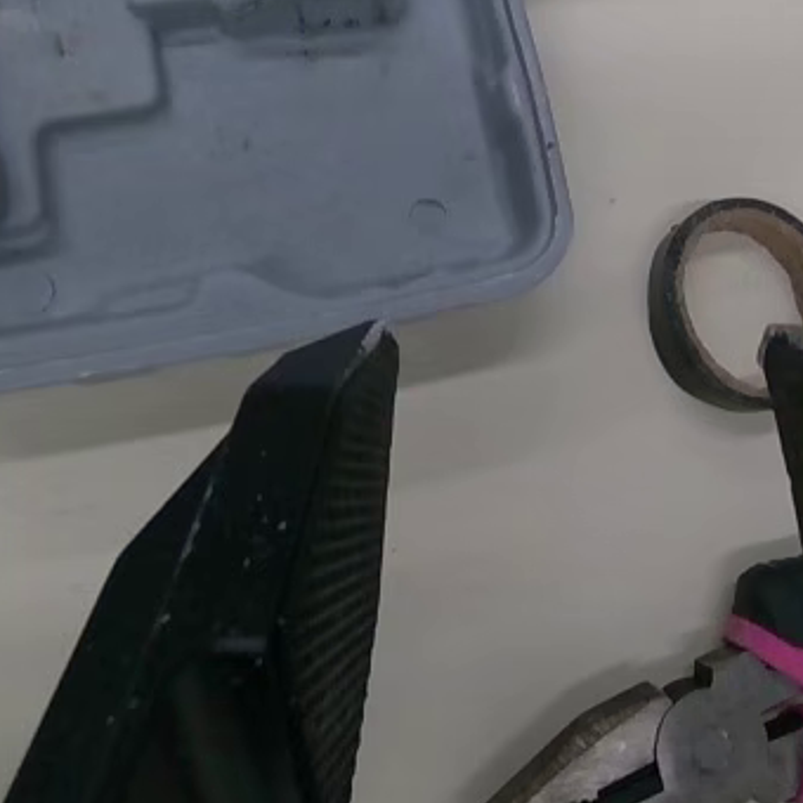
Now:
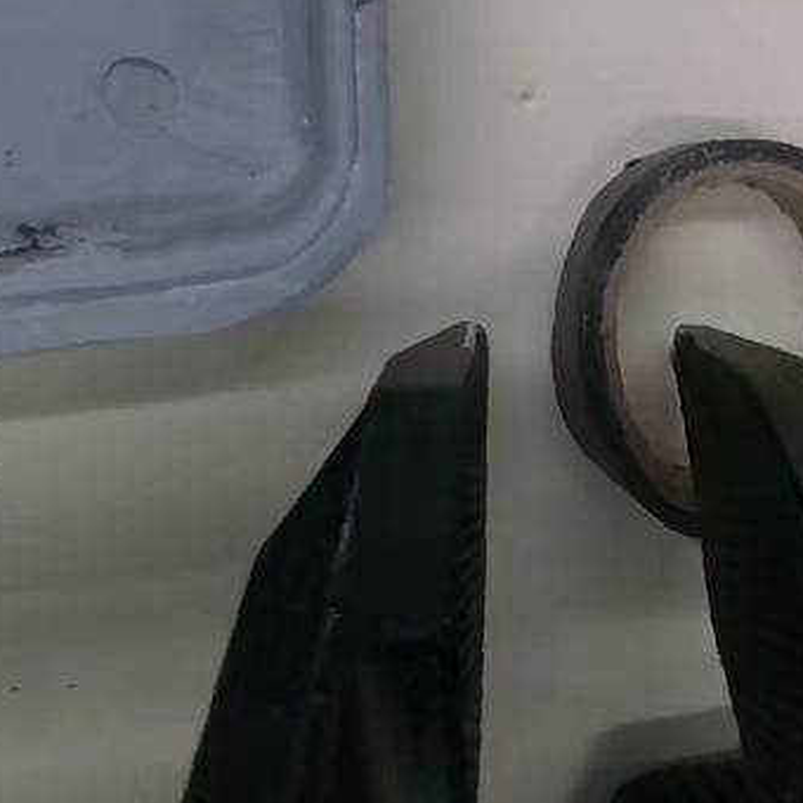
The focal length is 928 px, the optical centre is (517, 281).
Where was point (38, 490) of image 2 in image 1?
[401, 425]
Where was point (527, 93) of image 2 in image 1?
[613, 199]
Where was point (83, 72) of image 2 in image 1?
[401, 209]
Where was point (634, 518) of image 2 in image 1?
[714, 415]
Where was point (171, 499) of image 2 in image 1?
[468, 424]
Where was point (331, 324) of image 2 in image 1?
[535, 324]
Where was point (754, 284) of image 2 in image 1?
[750, 281]
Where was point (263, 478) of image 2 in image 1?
[514, 408]
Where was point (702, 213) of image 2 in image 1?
[714, 246]
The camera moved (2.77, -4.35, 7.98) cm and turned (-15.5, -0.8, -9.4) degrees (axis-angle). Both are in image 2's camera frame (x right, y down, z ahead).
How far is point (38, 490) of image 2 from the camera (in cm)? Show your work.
In image 1: (401, 425)
Lens distortion: small
With the camera's turn undone = (401, 425) rotated by (15.5, 0.8, 9.4) degrees = (413, 154)
Disparity in x = 413 - 38 = 375 px
Pixels from centre = 413 - 517 = -104 px
Depth = (focal length × move right - pixels from centre × move ahead) / disparity = (928 × 2.77 - (-104) × 7.98) / 375 = (2570.56 - (-829.92)) / 375 = 3400.48 / 375 = 9.1 cm
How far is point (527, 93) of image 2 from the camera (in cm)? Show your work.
In image 1: (613, 199)
Lens distortion: small
With the camera's turn undone = (613, 199) rotated by (15.5, 0.8, 9.4) degrees = (667, -46)
Disparity in x = 667 - 527 = 140 px
Pixels from centre = 667 - 517 = 150 px
Depth = (focal length × move right - pixels from centre × move ahead) / disparity = (928 × 2.77 - 150 × 7.98) / 140 = (2570.56 - 1197) / 140 = 1373.56 / 140 = 9.8 cm
